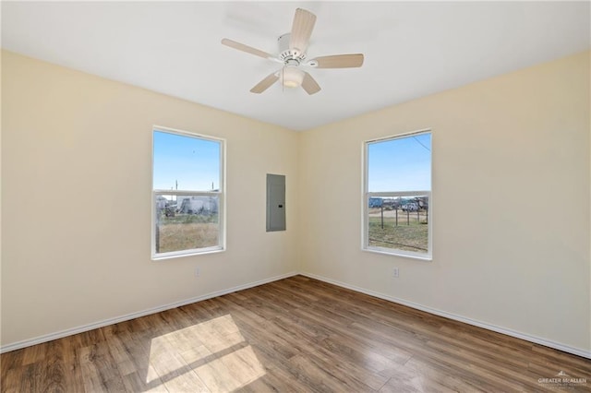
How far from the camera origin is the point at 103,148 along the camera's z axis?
2725 millimetres

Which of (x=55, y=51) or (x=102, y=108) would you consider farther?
(x=102, y=108)

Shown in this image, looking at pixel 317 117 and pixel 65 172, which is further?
pixel 317 117

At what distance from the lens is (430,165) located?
10.4ft

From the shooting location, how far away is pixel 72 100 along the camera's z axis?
2.55m

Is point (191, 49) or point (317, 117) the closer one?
point (191, 49)

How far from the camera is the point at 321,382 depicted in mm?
1887

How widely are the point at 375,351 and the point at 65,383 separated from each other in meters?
2.39

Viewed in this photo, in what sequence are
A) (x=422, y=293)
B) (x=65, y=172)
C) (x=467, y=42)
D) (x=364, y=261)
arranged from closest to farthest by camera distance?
(x=467, y=42), (x=65, y=172), (x=422, y=293), (x=364, y=261)

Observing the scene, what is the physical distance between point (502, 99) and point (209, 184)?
3557mm

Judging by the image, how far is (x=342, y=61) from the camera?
1.96 meters

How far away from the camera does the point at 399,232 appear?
11.5 feet

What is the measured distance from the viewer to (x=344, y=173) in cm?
404

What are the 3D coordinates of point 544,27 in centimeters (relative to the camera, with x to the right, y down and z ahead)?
(185, -126, 193)

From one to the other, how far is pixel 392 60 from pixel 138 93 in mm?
2745

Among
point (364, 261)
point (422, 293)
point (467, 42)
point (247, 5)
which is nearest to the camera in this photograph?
point (247, 5)

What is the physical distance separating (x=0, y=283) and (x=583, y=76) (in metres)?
5.29

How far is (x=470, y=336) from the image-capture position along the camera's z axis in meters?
2.52

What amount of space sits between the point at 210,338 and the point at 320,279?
2224mm

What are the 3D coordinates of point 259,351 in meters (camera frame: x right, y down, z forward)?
(-0.32, 1.36, 2.27)

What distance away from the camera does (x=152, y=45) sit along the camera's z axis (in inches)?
85.5

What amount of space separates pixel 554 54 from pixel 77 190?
4598mm

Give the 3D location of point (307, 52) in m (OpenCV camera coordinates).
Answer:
(0.10, -1.25, 2.24)
